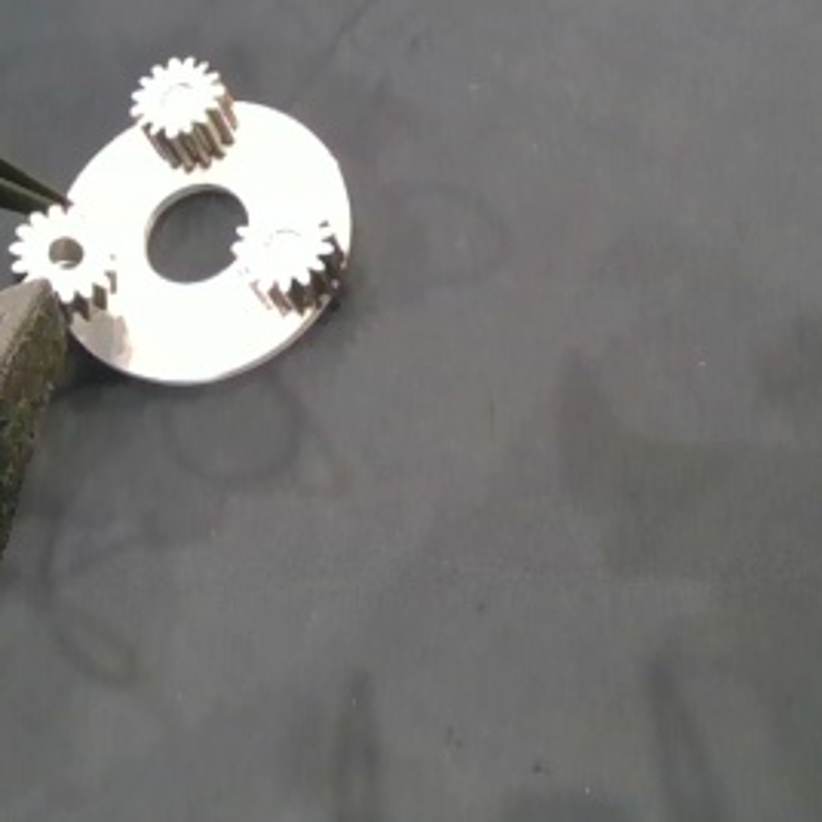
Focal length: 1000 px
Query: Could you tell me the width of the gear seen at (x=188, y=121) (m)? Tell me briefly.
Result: The breadth of the gear seen at (x=188, y=121) is about 0.047 m.
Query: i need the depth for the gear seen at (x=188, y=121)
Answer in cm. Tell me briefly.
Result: The camera is separated from the gear seen at (x=188, y=121) by 42.6 cm.
